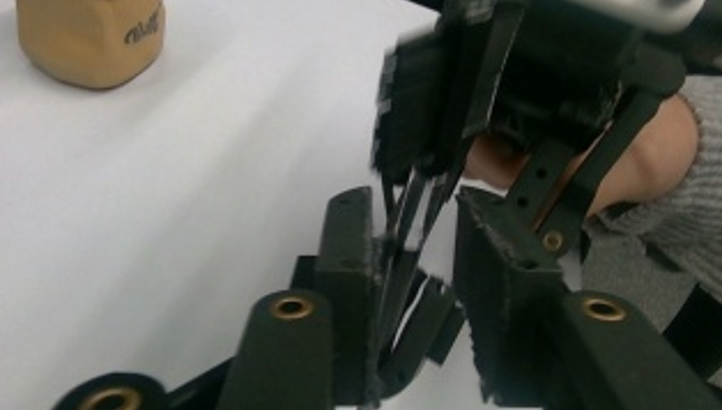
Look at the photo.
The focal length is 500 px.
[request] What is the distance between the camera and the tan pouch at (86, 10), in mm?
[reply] 265 millimetres
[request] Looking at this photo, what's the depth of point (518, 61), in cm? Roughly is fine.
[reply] 16 centimetres
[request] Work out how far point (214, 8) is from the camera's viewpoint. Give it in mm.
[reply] 391 millimetres
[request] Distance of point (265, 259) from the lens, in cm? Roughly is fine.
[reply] 25 centimetres
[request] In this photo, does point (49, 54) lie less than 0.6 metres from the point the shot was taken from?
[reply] Yes
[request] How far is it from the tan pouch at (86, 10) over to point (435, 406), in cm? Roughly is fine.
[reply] 27 centimetres
